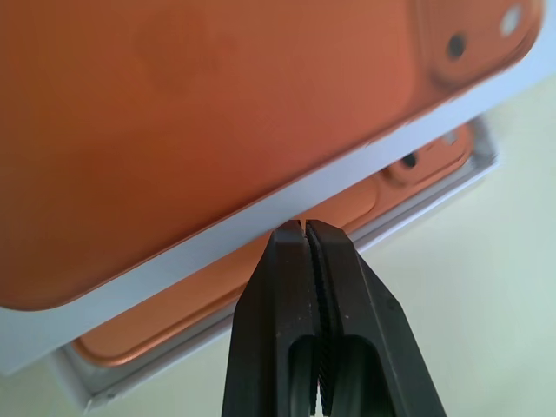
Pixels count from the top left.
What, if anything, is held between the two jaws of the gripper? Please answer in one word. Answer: Nothing
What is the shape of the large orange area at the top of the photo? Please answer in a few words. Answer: A rectangle with rounded corners
Could you estimate how far the spot at column 104, row 382 is from the camera? Roughly is fine. Answer: Roughly 0.11 m.
Depth reading at the surface at column 191, row 352? Roughly is fine. Answer: It's 0.12 m away.
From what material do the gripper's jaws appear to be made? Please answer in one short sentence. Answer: The jaws appear to be made of black plastic.
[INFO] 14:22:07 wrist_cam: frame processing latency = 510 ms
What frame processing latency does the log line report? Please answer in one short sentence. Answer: The reported frame processing latency is 510 ms.
